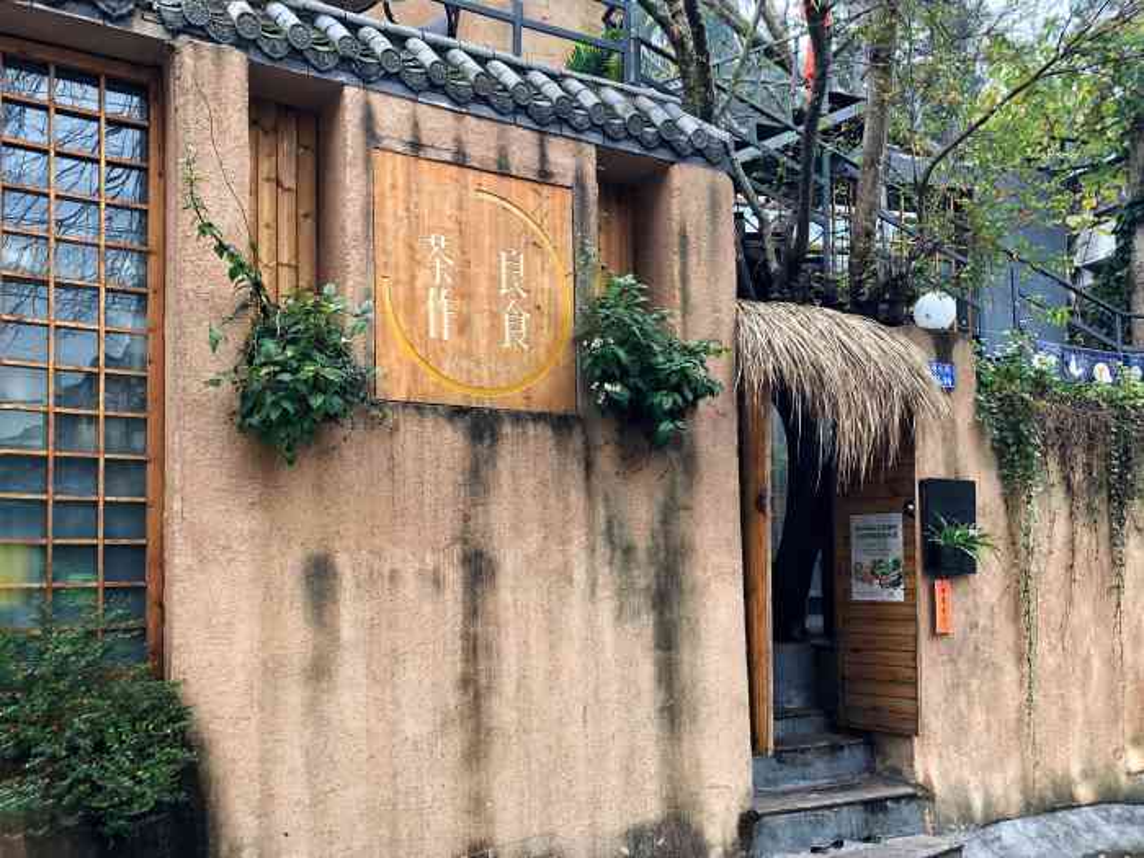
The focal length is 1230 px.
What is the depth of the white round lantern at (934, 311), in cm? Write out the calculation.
Edge pixels: (912, 311), (957, 311)
Real size ≈ 33.4 cm
Size in pixels = 957 - 912 = 45 px
Distance from the camera = focal length · real size / size in pixels = 1230 · 33.4 / 45 = 912.9 cm
